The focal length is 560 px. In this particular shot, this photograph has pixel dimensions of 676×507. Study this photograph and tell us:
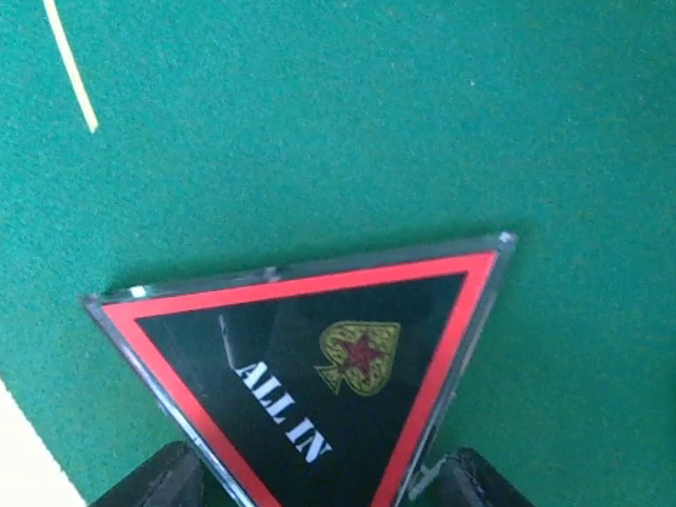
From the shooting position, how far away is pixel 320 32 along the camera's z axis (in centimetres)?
9.5

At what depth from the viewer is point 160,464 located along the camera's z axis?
0.077 meters

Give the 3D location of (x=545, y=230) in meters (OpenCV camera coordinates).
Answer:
(0.035, -0.004, 0.095)

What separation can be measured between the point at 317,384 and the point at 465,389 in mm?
27

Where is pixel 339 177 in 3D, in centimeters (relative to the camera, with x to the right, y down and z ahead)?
(0.0, -1.3, 9.5)

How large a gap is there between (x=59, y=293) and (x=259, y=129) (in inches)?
1.78

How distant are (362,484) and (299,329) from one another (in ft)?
0.086

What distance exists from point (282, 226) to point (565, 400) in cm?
5.7

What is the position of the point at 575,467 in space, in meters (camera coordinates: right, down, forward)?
(0.041, 0.037, 0.095)

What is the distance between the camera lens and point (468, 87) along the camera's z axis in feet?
0.312

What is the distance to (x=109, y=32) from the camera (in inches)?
3.76

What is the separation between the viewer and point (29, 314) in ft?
0.314

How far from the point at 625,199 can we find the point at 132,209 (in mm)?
83

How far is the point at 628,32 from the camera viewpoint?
95 millimetres

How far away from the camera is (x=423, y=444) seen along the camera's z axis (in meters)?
0.086

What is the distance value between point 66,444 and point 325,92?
7.6 centimetres

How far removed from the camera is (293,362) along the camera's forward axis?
0.085 metres

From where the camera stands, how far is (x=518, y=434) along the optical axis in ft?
0.312
